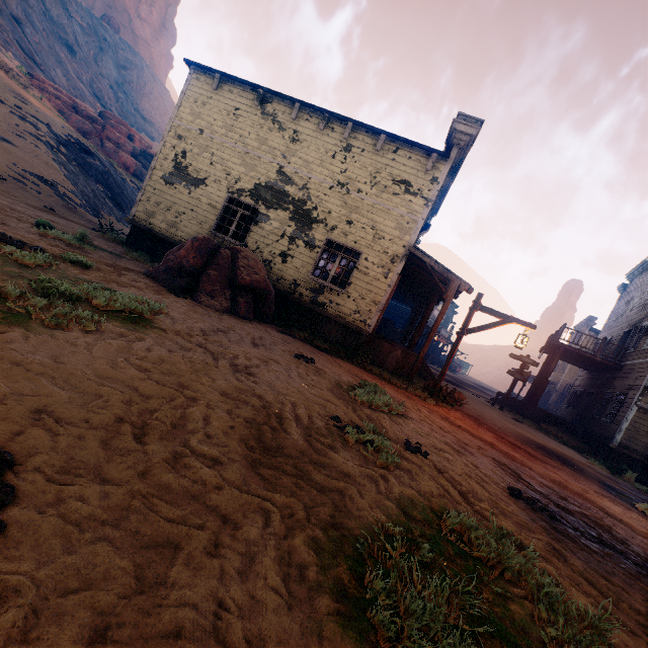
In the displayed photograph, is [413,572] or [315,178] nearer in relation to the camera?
[413,572]

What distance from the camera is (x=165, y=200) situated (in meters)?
12.1

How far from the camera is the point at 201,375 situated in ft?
11.9

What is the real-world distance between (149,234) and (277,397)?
36.8ft

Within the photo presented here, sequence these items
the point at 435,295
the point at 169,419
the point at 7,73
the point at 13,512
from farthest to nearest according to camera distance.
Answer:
the point at 7,73 > the point at 435,295 > the point at 169,419 > the point at 13,512

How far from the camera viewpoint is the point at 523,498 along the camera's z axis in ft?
14.6

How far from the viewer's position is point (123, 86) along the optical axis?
57750 mm

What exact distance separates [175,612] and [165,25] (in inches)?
4220

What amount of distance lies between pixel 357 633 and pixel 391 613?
268 millimetres

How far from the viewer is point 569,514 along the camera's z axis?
15.8ft

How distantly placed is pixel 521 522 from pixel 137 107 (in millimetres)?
80568

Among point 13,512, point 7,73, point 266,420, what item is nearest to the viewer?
point 13,512

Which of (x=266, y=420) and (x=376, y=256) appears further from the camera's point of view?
(x=376, y=256)

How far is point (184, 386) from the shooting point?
320 cm

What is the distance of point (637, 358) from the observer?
51.0 ft

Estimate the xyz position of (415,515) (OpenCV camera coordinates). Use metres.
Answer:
(0.77, 1.62, 2.74)

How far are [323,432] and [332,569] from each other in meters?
1.82

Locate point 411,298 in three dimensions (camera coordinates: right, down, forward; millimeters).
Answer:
(5448, -1606, 20156)

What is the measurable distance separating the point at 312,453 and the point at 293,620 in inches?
61.4

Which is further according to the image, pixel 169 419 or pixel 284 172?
pixel 284 172

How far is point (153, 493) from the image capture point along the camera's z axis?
1.76m

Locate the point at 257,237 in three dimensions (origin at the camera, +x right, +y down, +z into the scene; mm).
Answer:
(-2349, -3066, 11477)

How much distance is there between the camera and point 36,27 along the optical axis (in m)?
36.4
